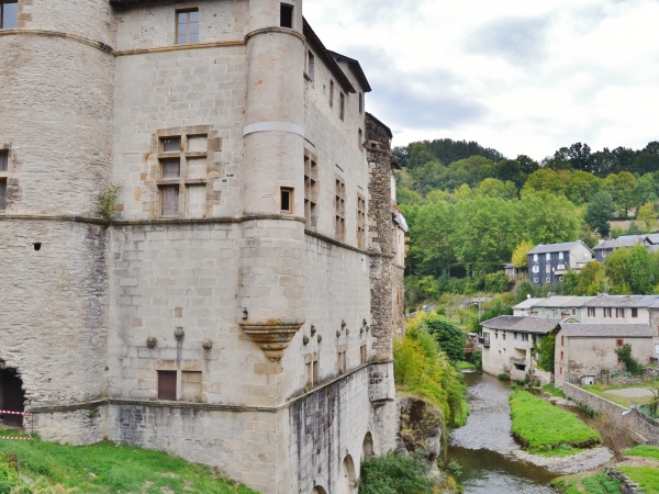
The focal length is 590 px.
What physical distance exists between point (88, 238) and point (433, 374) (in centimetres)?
2354

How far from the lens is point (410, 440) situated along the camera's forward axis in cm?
2688

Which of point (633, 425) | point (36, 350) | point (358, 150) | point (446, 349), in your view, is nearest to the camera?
point (36, 350)

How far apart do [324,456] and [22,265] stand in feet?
32.3

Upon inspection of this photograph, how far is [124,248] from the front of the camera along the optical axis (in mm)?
15292

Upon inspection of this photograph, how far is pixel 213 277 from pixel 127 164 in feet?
12.9

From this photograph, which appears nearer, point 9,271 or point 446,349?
point 9,271

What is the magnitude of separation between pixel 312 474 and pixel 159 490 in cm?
515

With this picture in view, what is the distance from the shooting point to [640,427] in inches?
1367

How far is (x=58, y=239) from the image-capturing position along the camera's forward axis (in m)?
14.4

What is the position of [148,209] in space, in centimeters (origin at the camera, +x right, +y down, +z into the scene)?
(-473, -99, 1530)

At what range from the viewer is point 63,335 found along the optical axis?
14224 mm

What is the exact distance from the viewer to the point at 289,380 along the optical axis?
1499 centimetres

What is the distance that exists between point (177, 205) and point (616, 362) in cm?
4402

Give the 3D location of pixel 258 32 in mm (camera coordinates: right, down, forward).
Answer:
(-1759, -5316, 14600)

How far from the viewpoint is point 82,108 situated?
49.0 ft

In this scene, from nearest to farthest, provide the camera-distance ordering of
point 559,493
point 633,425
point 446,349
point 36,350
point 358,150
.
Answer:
point 36,350, point 358,150, point 559,493, point 633,425, point 446,349

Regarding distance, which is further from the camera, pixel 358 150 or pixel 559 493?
pixel 559 493

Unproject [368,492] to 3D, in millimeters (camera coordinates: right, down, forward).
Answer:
(1442, 9120, 21855)

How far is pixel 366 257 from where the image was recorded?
24.8 m

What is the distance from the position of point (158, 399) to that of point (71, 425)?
2111 mm

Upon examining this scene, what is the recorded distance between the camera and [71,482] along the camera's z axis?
11658 mm
